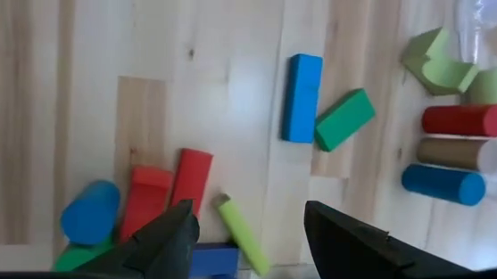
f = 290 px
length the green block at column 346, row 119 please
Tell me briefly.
Somewhere around 6.3 centimeters.
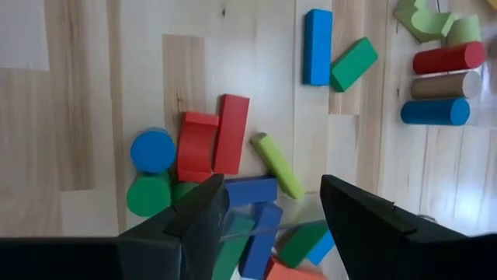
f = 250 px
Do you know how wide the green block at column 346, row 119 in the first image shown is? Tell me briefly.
I'd say 3.2 centimeters.
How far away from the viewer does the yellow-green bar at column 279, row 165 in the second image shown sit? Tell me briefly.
Depth: 24.6 centimeters.
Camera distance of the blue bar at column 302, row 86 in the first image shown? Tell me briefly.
24.6 centimeters.
